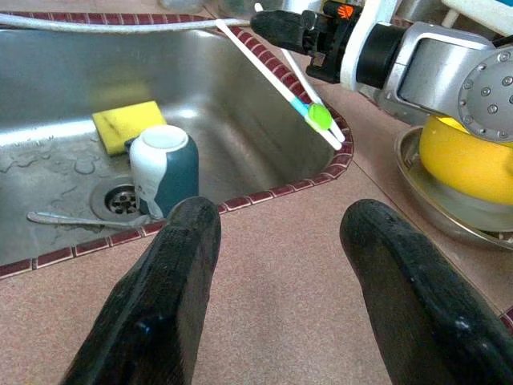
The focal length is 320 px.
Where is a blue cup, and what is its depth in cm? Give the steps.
Location: (165, 171)
Edge pixels: (132, 177), (198, 165)
Span in pixels = √((198 − 132)² + (177 − 165)²) = 67 px
True span ≈ 7.7 cm
Depth = focal length × true span / span in pixels = 320 × 7.7 / 67 = 36.8 cm
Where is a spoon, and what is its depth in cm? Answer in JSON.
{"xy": [80, 220], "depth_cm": 37.1}
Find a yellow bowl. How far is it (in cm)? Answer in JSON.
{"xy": [469, 164], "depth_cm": 23.1}
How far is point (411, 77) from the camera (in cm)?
23.8
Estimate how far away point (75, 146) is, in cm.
43.9
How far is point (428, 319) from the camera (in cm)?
6.0
